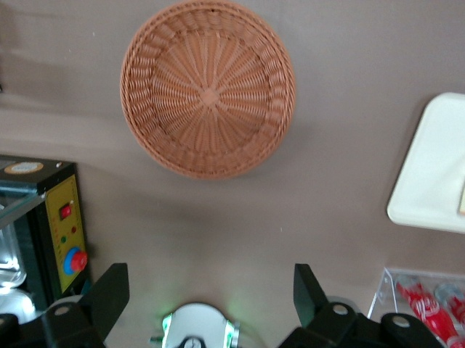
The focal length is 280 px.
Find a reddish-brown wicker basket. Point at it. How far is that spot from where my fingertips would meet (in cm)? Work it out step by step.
Where the fingertips would meet: at (213, 267), depth ≈ 16.3 cm
Reddish-brown wicker basket: at (208, 80), depth ≈ 50.0 cm
Forward = object depth - fingertip depth = 50.0 - 16.3 = 33.7 cm
Right of the fingertips ≈ -3.3 cm
Down from the fingertips ≈ -22.6 cm
Straight-line distance = √(forward² + right² + down²) = √(33.7² + (-3.3)² + (-22.6)²) = 40.7 cm
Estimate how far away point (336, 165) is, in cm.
55.9
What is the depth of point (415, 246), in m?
0.62
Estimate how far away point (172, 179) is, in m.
0.59
